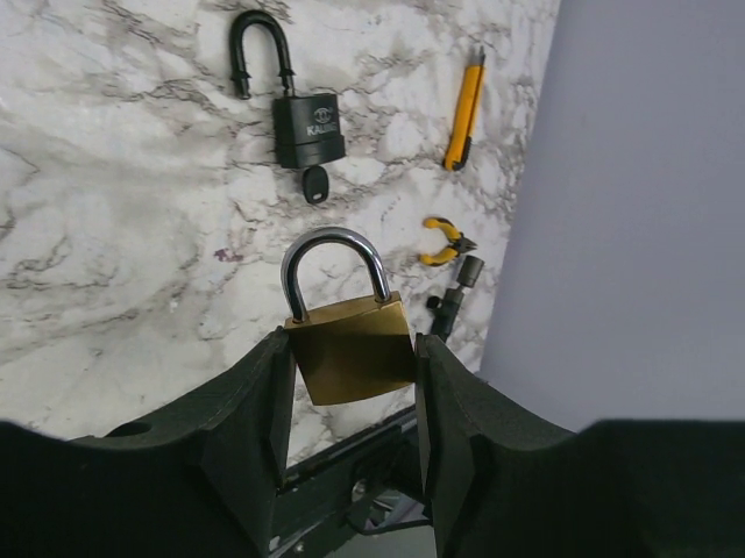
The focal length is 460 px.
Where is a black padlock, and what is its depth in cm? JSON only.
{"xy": [305, 126], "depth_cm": 31.8}
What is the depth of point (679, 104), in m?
0.673
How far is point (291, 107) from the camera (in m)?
0.308
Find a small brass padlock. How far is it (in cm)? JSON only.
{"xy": [349, 343], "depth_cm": 14.2}
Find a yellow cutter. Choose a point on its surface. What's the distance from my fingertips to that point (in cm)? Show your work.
Where the fingertips would meet: pixel (355, 342), depth ≈ 14.9 cm
Yellow cutter: pixel (463, 116), depth ≈ 53.3 cm
Forward = object depth - fingertip depth = 53.3 - 14.9 = 38.4 cm
Right of the fingertips ≈ 10.9 cm
Down from the fingertips ≈ -21.6 cm
Straight-line distance = √(forward² + right² + down²) = √(38.4² + 10.9² + (-21.6)²) = 45.4 cm
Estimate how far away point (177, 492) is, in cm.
6.1
